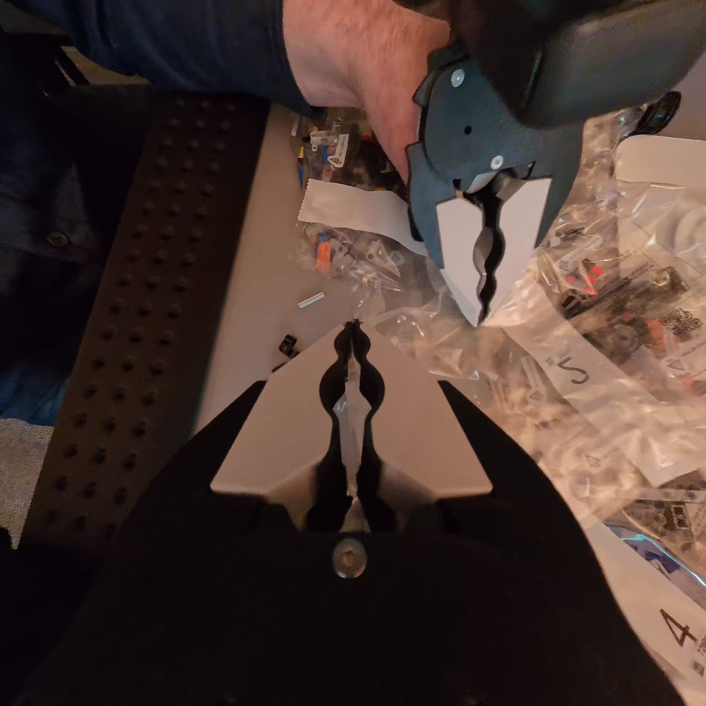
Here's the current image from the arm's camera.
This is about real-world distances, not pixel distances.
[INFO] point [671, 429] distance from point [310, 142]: 35.3 cm
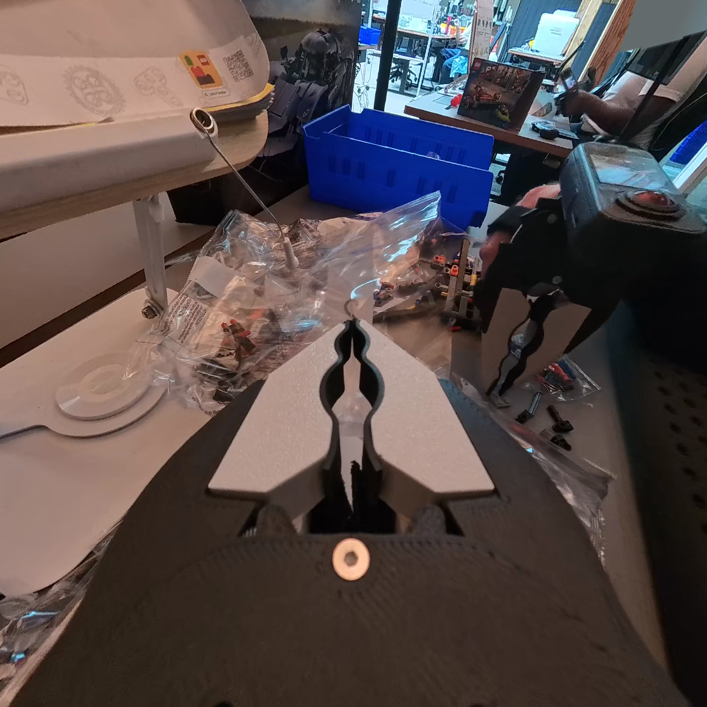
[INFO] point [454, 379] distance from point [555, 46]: 700.9 cm
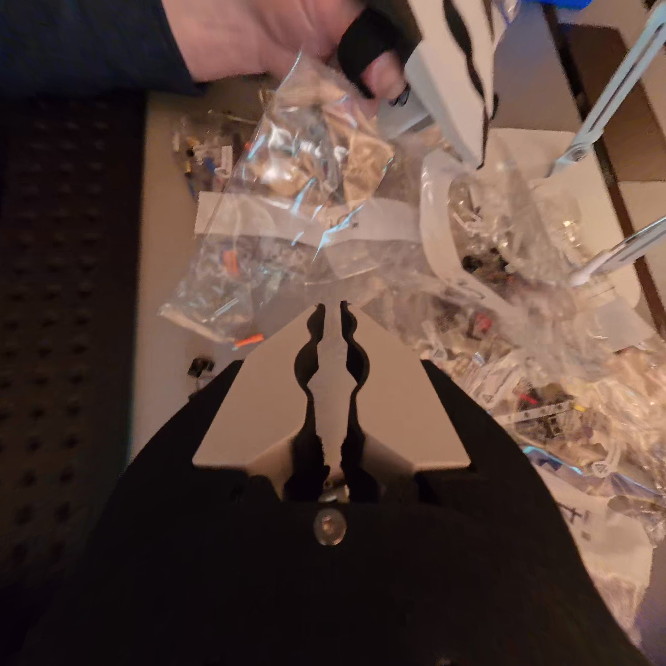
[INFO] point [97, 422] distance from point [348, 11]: 29.6 cm
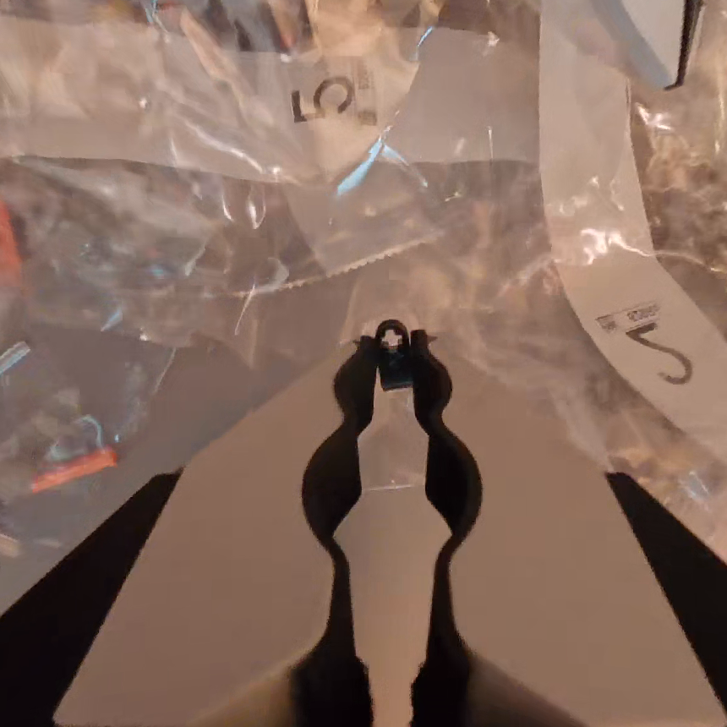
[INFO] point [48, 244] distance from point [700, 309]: 19.5 cm
